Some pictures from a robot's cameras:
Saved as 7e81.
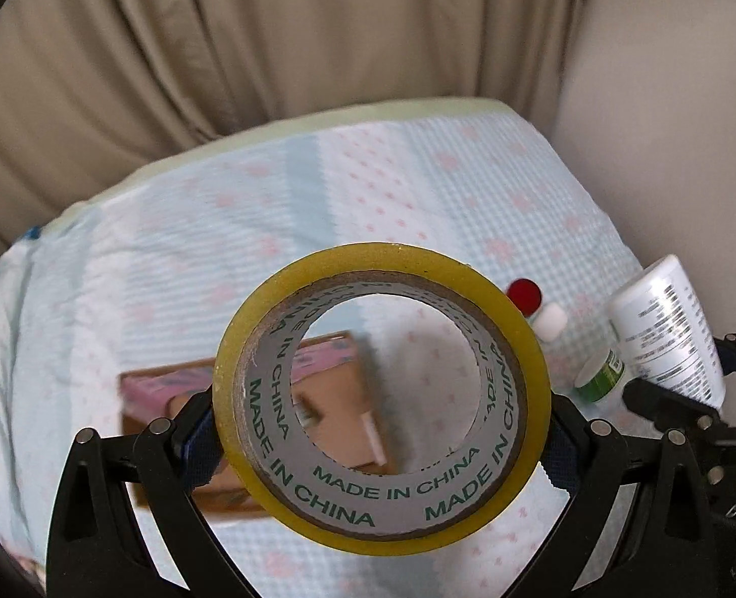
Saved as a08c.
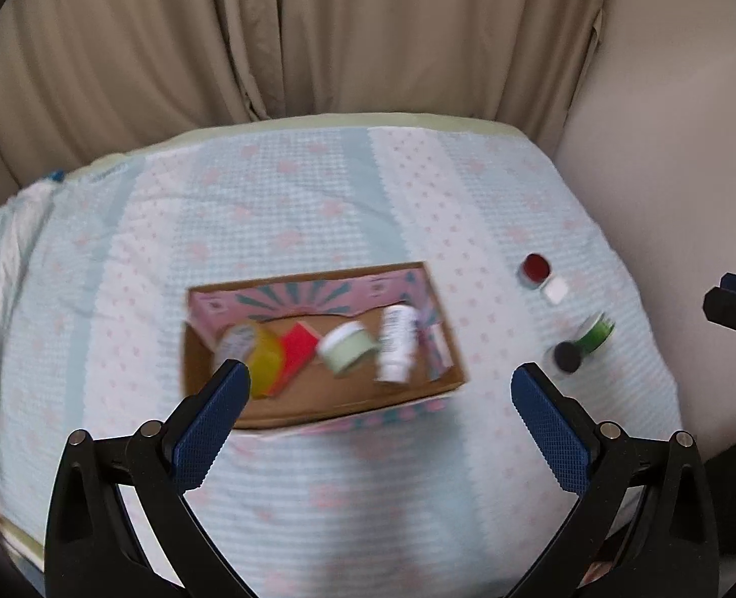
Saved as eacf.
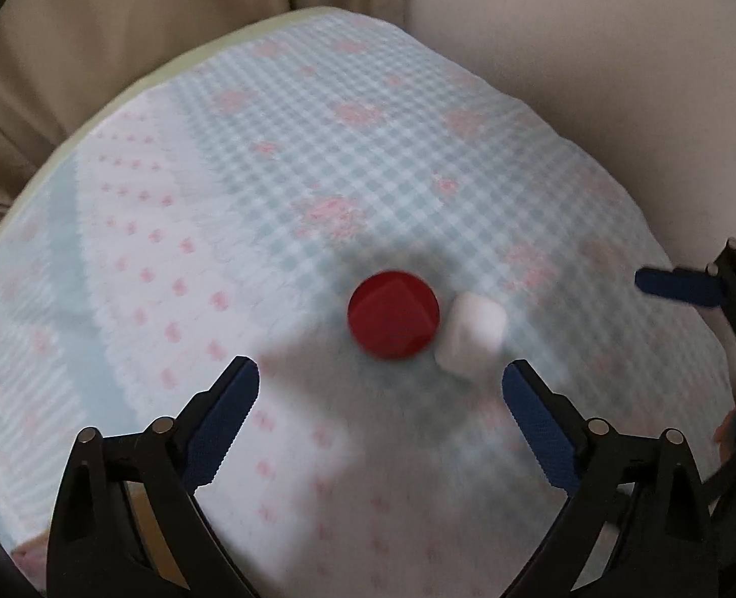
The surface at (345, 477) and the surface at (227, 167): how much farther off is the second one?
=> 7.9 cm.
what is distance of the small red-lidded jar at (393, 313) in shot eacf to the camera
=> 18.4 cm.
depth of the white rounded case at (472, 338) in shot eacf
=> 19.9 cm.
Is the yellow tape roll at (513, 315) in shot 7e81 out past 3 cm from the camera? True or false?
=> True.
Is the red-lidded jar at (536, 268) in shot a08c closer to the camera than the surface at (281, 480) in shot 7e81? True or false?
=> False.
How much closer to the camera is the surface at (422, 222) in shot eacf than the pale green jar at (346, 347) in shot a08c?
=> 14.9 cm.
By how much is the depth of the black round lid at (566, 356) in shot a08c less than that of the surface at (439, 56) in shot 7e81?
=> 12.9 cm.
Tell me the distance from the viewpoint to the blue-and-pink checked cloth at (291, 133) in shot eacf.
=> 27.2 cm.
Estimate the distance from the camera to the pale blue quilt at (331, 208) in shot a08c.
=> 58.0 cm.
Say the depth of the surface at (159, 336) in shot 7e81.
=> 42.9 cm.
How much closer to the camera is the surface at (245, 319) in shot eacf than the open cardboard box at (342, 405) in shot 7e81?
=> 15.4 cm.
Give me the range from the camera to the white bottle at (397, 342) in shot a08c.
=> 40.6 cm.
